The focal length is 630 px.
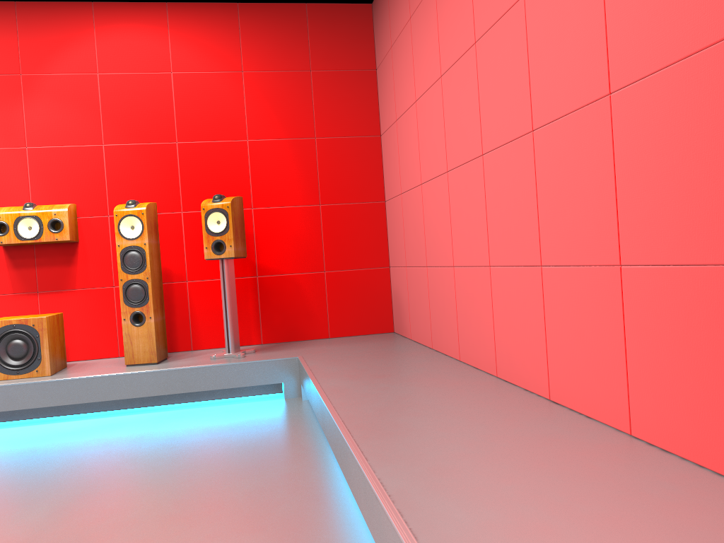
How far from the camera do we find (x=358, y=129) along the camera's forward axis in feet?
15.5

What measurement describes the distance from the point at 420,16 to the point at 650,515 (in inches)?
118

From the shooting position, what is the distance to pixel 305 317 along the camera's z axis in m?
4.66

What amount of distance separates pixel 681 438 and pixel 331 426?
1.22 metres

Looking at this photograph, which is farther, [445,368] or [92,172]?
[92,172]

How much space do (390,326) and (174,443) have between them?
6.99 ft

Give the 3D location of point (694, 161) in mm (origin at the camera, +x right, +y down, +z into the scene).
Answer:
(797, -263, 1501)

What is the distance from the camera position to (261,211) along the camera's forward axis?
181 inches

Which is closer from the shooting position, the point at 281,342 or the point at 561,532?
the point at 561,532

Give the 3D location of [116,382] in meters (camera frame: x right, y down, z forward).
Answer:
(-1.44, 0.65, 3.67)

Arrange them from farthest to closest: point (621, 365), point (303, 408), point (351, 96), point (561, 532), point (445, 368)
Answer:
point (351, 96)
point (303, 408)
point (445, 368)
point (621, 365)
point (561, 532)

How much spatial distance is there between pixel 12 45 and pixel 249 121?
1.66 meters

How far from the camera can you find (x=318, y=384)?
9.58ft

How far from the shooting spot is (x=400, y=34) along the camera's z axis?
158 inches

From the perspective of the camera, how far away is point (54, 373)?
384 cm

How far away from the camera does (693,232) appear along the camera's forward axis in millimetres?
1523

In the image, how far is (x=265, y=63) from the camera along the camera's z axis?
15.1ft

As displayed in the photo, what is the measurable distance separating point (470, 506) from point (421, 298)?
258 centimetres

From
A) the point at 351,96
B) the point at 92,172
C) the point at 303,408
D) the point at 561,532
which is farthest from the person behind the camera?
the point at 351,96

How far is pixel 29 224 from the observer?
13.5 ft

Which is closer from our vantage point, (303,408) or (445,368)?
(445,368)

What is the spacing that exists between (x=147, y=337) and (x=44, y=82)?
195 centimetres

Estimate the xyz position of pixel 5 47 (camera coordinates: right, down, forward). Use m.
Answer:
(-2.44, -1.53, 4.28)
